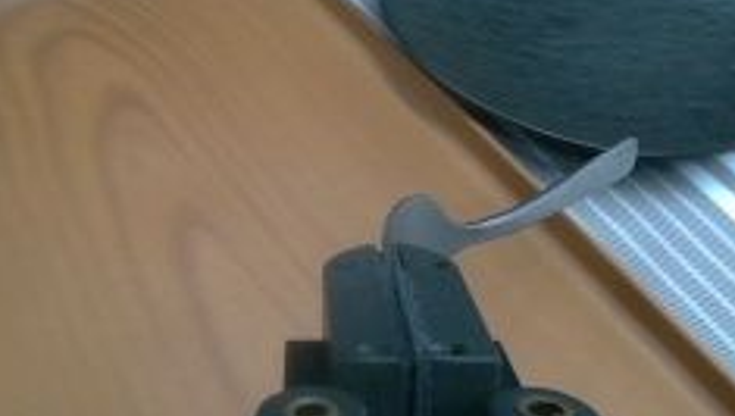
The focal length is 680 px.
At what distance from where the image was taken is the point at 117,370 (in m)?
0.211

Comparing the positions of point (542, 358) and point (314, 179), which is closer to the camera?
point (542, 358)

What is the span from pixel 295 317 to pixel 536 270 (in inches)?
3.63

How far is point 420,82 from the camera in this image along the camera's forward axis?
1.007ft

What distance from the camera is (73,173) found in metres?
0.260

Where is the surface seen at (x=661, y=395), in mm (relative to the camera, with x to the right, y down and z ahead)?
(99, 63, 230)

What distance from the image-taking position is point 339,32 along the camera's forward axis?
0.334 m

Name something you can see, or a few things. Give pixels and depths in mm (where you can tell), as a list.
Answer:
- plate (595, 17): 354 mm
- utensil (514, 211)

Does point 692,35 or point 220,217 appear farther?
point 692,35

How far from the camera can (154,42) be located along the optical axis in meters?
0.313

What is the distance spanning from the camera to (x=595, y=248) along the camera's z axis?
256mm

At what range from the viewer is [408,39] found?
314 millimetres

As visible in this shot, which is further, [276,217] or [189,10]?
[189,10]

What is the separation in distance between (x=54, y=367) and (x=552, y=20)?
27.6 centimetres

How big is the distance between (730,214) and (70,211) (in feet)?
0.871

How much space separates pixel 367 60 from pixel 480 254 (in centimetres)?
11.5

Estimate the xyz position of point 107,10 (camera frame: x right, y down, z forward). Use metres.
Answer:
(-0.124, -0.094, 0.324)

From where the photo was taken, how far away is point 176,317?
22.6cm
